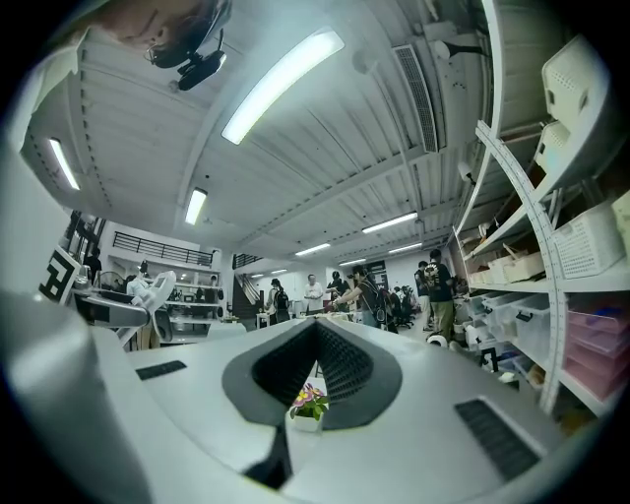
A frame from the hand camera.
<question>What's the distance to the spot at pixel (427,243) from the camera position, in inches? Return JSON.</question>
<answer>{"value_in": 171}</answer>
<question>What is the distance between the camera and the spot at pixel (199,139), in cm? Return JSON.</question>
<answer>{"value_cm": 111}</answer>
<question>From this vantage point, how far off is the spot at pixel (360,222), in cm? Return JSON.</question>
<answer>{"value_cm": 377}</answer>
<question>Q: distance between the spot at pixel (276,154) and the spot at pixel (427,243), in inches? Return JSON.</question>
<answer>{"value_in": 201}</answer>
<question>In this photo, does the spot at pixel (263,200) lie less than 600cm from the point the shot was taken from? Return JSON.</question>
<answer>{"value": true}</answer>
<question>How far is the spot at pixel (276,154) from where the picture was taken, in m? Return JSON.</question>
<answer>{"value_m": 1.74}</answer>
